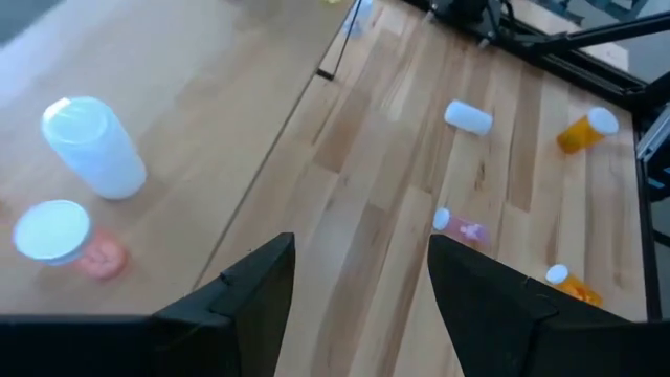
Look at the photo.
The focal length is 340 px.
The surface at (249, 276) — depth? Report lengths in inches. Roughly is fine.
3in.
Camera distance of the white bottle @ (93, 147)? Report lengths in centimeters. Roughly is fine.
16cm.
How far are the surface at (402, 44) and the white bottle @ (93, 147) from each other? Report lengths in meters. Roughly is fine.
0.50m.
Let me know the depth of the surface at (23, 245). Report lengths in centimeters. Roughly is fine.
14cm.
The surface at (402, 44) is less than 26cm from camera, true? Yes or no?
No.
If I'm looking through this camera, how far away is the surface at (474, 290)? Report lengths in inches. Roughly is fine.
3in.
